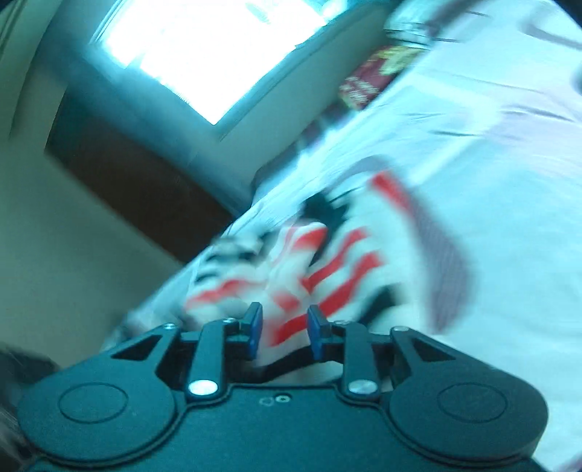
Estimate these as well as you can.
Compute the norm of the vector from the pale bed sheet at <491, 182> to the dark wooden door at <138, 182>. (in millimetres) 2373
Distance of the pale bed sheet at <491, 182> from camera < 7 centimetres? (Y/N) N
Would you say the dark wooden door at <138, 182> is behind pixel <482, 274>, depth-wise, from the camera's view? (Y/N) Y
